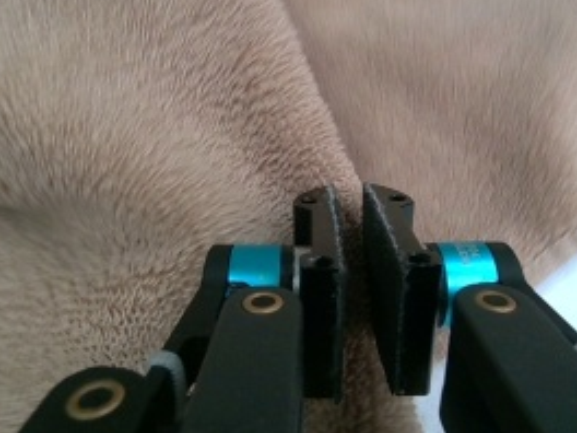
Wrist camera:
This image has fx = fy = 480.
Q1. how far away is the spot at column 442, row 18 from the spot at column 73, row 147
(A) 6.4 cm (B) 13.3 cm
A1. (B)

Q2. Tell me the distance from the viewpoint to the spot at column 442, row 18.
(A) 8.1 cm (B) 16.9 cm
A2. (B)

Q3. What's the distance from my viewpoint to the spot at column 280, row 206?
(A) 20.2 cm (B) 11.9 cm (C) 57.9 cm (D) 34.2 cm
A3. (B)

Q4. the depth at the spot at column 20, row 195?
(A) 22.6 cm (B) 12.2 cm (C) 6.6 cm
A4. (B)

Q5. Compute the depth of the spot at column 418, row 1 in camera coordinates.
(A) 83.5 cm (B) 29.2 cm (C) 49.4 cm (D) 17.3 cm
A5. (D)

Q6. How far from the spot at column 224, row 414 is the spot at column 418, row 1?
(A) 86.1 cm (B) 49.9 cm (C) 28.9 cm (D) 16.8 cm
A6. (D)

Q7. How big is the depth gap between the spot at column 479, row 22 and the spot at column 73, row 147?
(A) 3.3 cm (B) 5.4 cm
A7. (B)

Q8. Tell me how far into the scene the spot at column 224, row 414 sits, measured from the camera.
(A) 5.0 cm (B) 3.5 cm (C) 7.2 cm (D) 2.5 cm
A8. (A)

